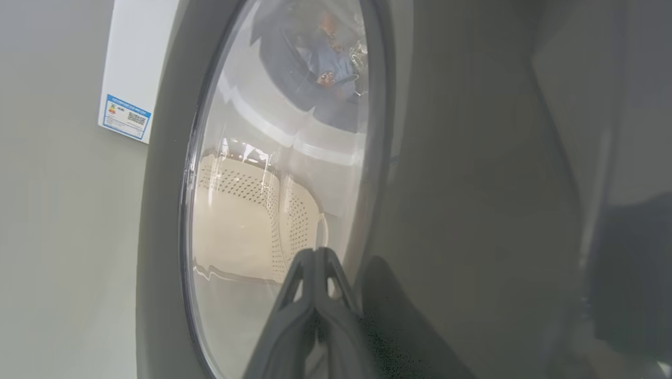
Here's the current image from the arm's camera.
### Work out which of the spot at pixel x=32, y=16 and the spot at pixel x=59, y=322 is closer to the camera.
the spot at pixel x=59, y=322

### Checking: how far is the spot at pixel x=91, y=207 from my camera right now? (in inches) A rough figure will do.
21 inches

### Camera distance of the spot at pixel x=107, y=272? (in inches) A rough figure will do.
21 inches

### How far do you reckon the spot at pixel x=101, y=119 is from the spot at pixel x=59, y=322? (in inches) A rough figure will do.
13 inches

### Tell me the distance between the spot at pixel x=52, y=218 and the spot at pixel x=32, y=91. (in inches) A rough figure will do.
9 inches

